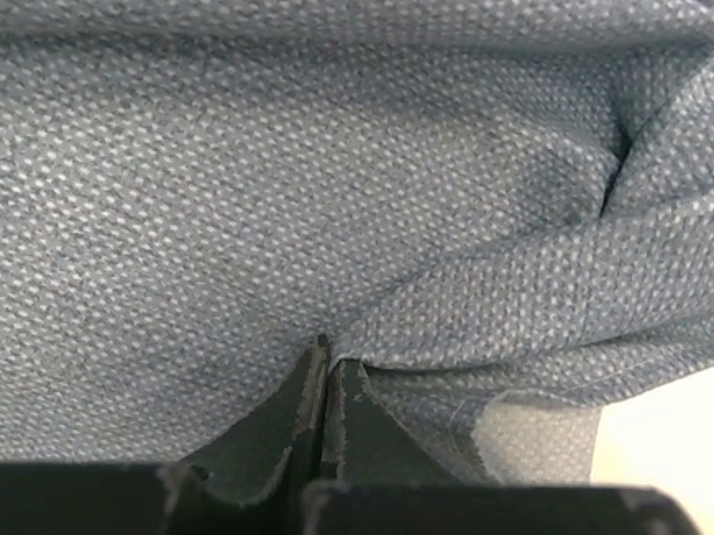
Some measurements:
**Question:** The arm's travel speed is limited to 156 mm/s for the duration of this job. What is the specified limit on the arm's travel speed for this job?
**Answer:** The arm's travel speed is limited to 156 mm/s.

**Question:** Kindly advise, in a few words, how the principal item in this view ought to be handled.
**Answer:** Pinch gently; avoid sharp tugging.

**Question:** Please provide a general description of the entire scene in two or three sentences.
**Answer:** A grey textured fabric with small light flecks fills most of the view, with several folds running across its upper and right-hand parts. Dark gripper fingers at the bottom meet at a fold in the cloth. A pale, cream-coloured surface is visible in the lower right corner.

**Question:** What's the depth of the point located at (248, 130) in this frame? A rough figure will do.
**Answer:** As far as I can tell, the point located at (248, 130) is 133 millimeters from the camera.

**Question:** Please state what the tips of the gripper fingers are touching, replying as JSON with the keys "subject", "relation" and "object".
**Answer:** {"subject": "gripper fingertips", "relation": "touching", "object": "fold of grey fabric"}

